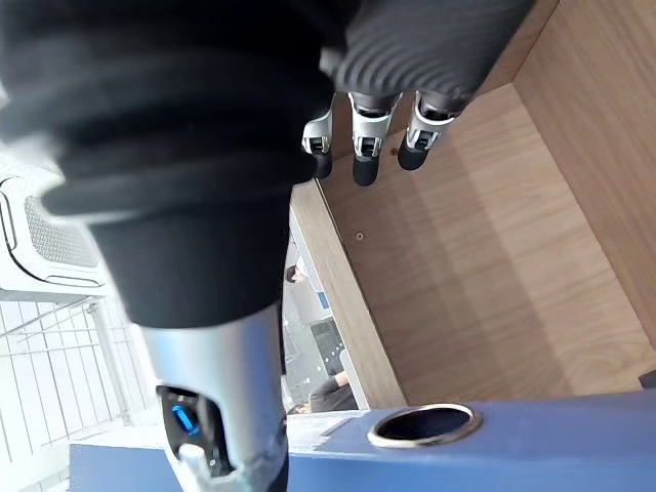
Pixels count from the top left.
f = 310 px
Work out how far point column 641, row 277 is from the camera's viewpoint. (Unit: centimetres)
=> Roughly 32.9 centimetres
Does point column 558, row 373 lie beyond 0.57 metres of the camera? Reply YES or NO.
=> NO
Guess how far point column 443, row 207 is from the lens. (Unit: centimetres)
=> Roughly 39.4 centimetres
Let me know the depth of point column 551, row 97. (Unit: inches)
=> Roughly 14.1 inches
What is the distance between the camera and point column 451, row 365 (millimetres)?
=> Roughly 362 millimetres
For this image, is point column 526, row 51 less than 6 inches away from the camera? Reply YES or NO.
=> NO
